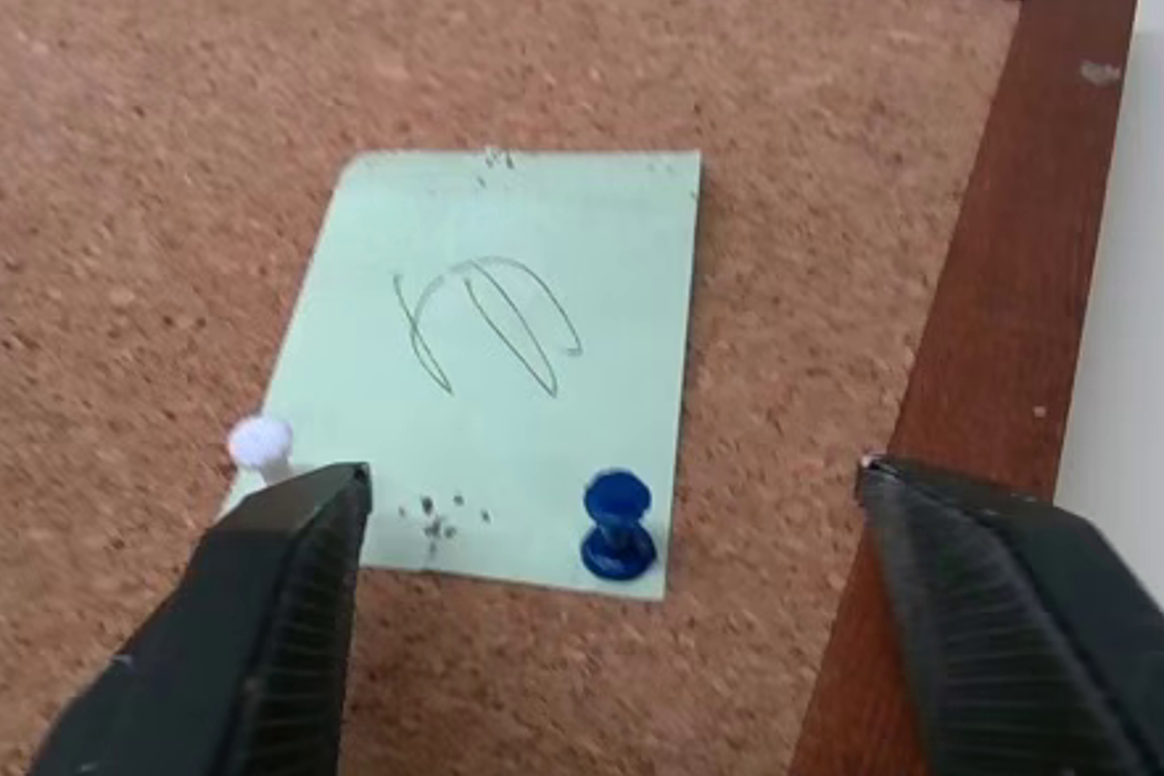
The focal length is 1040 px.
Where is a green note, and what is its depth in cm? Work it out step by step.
Position in the image: (481, 349)
Endpoints: (283, 345), (683, 377)
Size in pixels = √((683 - 283)² + (377 - 345)²) = 401 px
Real size ≈ 5.1 cm
Distance from the camera = focal length · real size / size in pixels = 1040 · 5.1 / 401 = 13.2 cm
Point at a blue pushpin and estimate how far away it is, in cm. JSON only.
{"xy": [616, 547], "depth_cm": 11.0}
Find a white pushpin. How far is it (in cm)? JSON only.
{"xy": [257, 442], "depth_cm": 11.0}
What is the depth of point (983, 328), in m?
0.130
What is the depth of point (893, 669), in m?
0.101
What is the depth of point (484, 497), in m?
0.118
